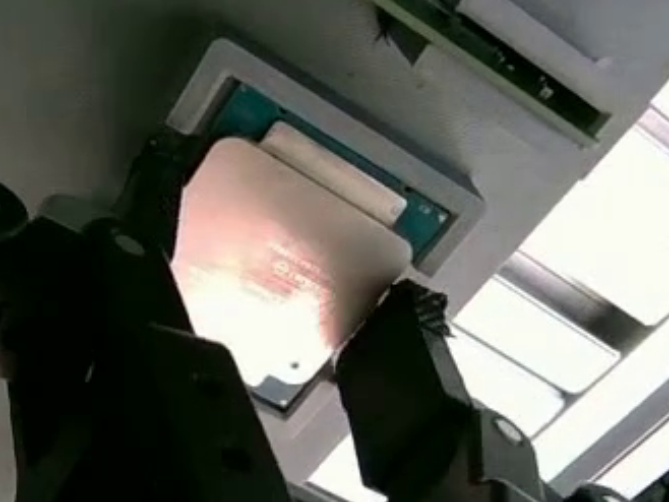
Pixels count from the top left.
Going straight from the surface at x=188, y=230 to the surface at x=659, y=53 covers 89 mm.
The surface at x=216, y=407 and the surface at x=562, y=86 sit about 80 mm from each other.
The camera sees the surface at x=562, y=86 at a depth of 133 mm.
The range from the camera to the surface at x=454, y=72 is 128 mm.
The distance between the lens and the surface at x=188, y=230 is 144 mm.
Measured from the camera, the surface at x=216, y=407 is 83 mm away.
